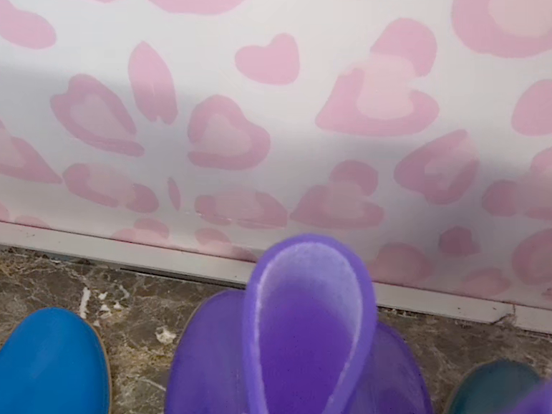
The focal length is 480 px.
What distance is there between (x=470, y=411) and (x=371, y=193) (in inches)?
6.22

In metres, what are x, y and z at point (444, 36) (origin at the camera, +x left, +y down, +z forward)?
(-0.087, -0.080, 0.257)

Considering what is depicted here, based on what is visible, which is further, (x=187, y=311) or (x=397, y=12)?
(x=187, y=311)

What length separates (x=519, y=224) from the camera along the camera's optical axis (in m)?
0.351

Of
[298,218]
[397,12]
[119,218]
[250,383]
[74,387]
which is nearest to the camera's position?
[250,383]

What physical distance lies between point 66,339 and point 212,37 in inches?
8.35

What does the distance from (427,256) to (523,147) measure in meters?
0.123

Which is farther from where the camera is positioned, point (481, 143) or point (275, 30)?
point (481, 143)

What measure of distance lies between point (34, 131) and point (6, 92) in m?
0.032

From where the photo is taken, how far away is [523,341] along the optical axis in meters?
0.392

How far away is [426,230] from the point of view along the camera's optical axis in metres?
0.374

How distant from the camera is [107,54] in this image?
0.299 m

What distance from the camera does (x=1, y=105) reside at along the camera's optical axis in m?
0.345

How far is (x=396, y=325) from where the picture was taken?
15.57 inches

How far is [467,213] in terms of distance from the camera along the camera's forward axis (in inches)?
13.85

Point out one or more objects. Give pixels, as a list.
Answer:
- glossy translucent purple rubber boot (300, 374)

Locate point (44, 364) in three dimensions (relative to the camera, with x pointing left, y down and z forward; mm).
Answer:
(155, 100, 314)

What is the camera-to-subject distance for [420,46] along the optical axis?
26.4 centimetres
